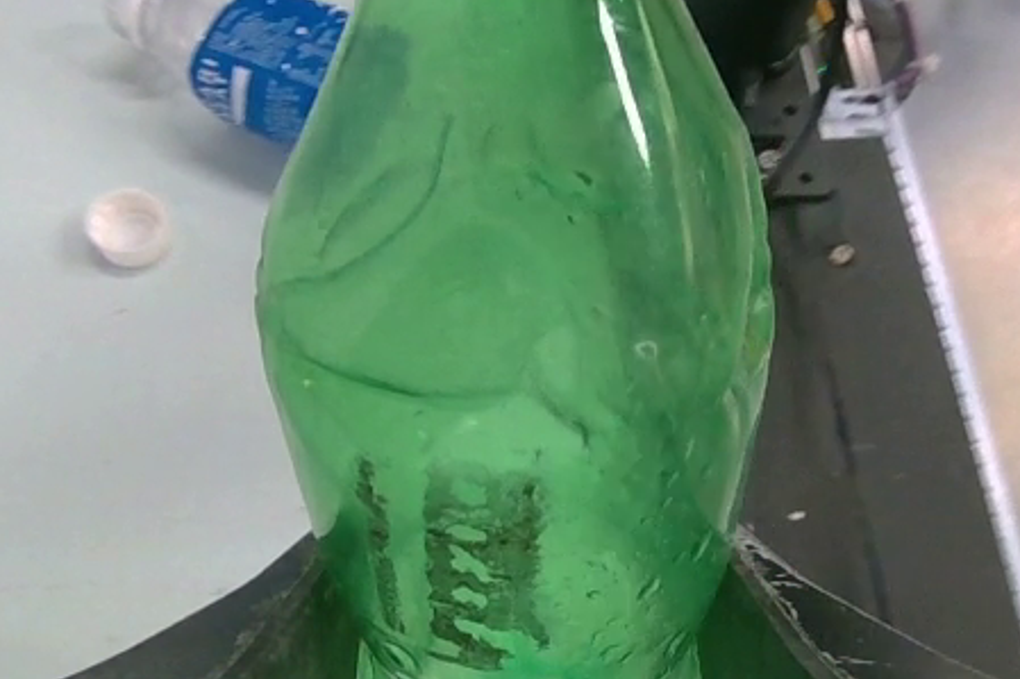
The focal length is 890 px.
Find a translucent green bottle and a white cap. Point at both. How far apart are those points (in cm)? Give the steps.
Translucent green bottle: at (519, 307), depth ≈ 8.9 cm
White cap: at (130, 232), depth ≈ 37.0 cm
Offset across the image ≈ 18.4 cm
Depth offset = 37.0 - 8.9 = 28.1 cm
Distance = sqrt(offset across the image^2 + depth offset^2) = sqrt(18.4^2 + 28.1^2) = 33.6 cm
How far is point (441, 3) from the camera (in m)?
0.083
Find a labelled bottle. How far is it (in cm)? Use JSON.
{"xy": [251, 42], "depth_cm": 35.7}
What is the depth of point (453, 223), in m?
0.088
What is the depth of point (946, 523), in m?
0.369
